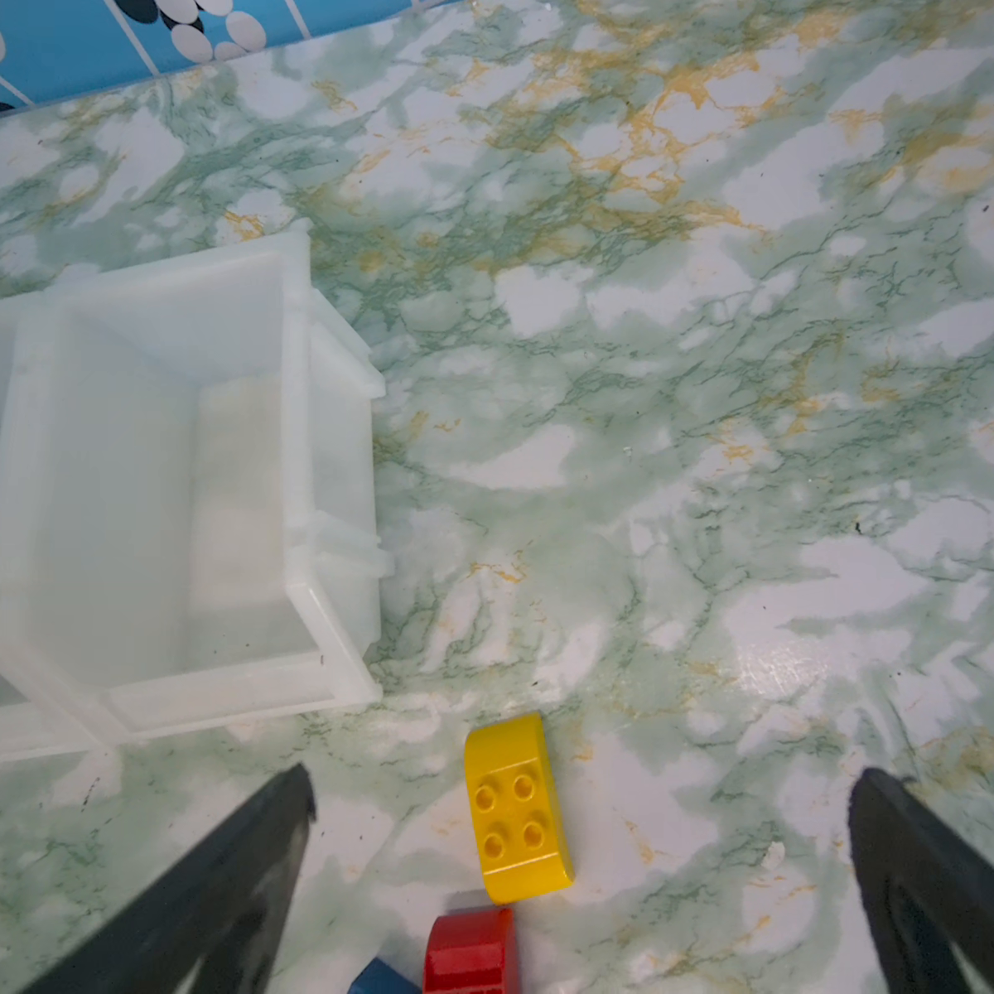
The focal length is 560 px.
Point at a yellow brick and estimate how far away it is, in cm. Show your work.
Pixel: (523, 854)
Opposite edges: (472, 817), (558, 800)
Size in pixels = sqrt((558 - 472)^2 + (817 - 800)^2) = 88 px
Real size ≈ 3.5 cm
Depth = focal length * real size / size in pixels = 560 * 3.5 / 88 = 22.3 cm
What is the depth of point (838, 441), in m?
0.26
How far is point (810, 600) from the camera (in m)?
0.24
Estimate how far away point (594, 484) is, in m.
0.27
